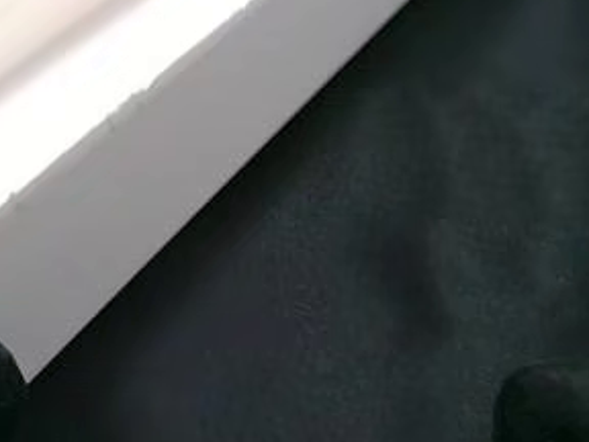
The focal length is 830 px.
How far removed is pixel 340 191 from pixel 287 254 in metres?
0.02

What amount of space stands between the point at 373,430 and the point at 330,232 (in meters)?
0.04

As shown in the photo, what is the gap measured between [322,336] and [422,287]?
21mm

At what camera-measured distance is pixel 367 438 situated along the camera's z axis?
0.381 feet

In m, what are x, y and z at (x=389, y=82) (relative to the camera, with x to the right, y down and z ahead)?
(0.020, -0.030, 0.188)

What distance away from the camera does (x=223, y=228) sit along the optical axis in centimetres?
14.6

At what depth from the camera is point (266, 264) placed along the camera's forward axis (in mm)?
140

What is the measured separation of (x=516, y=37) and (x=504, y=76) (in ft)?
0.06

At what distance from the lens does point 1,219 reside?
0.302ft

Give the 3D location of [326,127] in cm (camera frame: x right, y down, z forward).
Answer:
(0.6, -1.8, 17.2)

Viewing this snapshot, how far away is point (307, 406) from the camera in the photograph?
0.12m

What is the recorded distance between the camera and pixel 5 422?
8.4 cm

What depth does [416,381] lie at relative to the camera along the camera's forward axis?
0.409 ft

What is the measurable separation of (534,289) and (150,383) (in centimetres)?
6.5

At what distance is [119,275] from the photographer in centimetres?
12.4

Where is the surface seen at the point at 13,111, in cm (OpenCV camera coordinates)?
(-5.8, -2.3, 17.0)

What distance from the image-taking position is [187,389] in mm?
121
